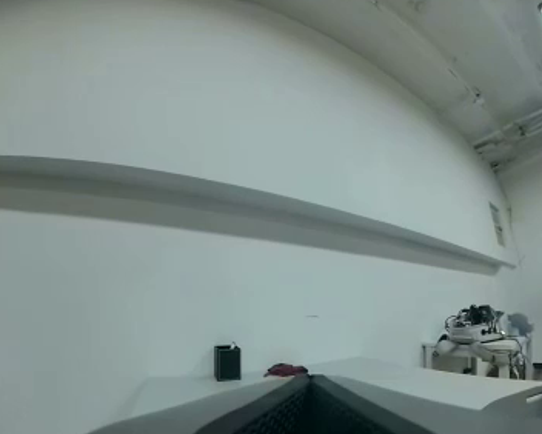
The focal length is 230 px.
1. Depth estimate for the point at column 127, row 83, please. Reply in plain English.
Depth: 71.7 cm.
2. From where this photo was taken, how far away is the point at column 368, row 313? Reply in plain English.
93.5 cm, roughly.
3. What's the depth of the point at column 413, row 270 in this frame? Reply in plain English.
About 113.7 cm.
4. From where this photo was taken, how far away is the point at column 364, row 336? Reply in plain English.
I'd estimate 88.7 cm.
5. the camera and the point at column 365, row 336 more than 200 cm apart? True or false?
false
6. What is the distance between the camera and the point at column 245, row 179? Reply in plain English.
About 75.9 cm.
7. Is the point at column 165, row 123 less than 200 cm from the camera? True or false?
true
